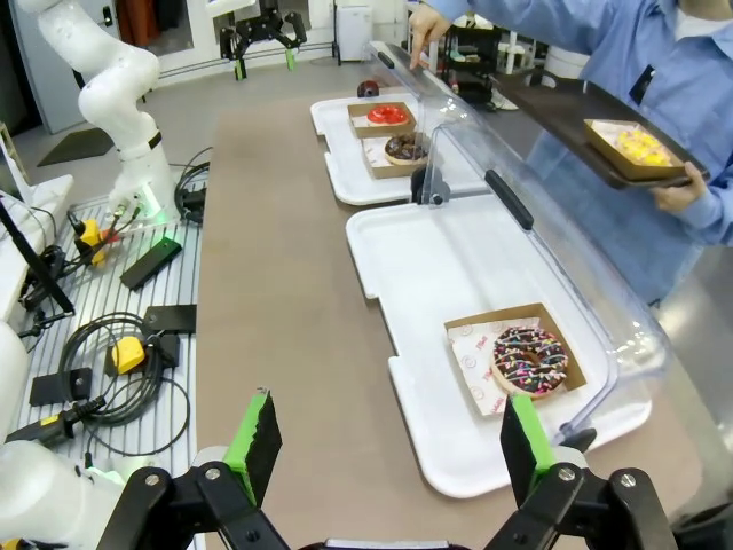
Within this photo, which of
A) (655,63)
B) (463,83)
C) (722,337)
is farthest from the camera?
(463,83)

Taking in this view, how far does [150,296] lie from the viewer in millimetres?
776

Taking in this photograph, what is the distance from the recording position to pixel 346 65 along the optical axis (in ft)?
11.506

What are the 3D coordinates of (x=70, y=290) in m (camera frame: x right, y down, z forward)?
(-0.685, 0.015, 0.788)

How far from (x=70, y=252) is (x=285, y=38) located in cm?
74.6

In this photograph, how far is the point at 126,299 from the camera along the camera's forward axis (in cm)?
77.1

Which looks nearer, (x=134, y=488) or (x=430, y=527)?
(x=134, y=488)

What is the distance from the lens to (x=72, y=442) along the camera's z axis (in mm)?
538

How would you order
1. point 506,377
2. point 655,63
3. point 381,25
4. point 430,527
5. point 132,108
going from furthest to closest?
point 381,25 > point 132,108 > point 655,63 > point 506,377 > point 430,527

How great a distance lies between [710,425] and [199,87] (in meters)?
4.338

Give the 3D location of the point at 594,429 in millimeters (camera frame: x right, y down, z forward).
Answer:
(237, 151, 370)

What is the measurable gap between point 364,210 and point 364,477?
17.75 inches

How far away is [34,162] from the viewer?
2.752 meters

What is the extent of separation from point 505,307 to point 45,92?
4450 millimetres

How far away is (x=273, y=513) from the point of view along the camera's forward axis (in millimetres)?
378

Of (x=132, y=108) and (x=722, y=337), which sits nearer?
(x=132, y=108)

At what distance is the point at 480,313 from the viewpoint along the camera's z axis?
54.9cm

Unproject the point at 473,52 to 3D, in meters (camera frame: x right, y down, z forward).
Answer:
(0.829, -1.809, 2.828)

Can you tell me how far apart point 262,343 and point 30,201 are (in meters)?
0.805

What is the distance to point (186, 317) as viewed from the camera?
28.38 inches

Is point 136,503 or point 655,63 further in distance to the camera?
point 655,63

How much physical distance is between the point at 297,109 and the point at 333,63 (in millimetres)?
3034

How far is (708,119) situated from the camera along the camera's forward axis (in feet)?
1.418
